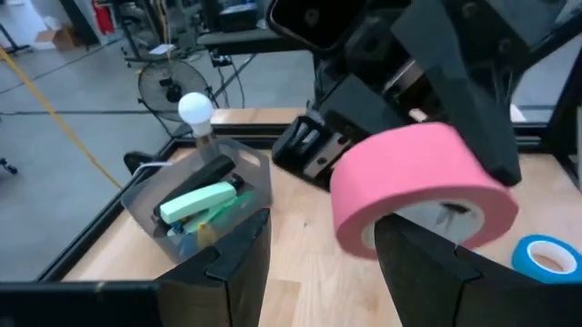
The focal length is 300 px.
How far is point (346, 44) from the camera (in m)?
0.16
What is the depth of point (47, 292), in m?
0.04
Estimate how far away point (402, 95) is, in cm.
15.6
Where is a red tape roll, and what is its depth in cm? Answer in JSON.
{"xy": [411, 166], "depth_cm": 8.8}
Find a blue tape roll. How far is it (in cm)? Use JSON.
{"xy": [542, 245], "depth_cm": 33.5}
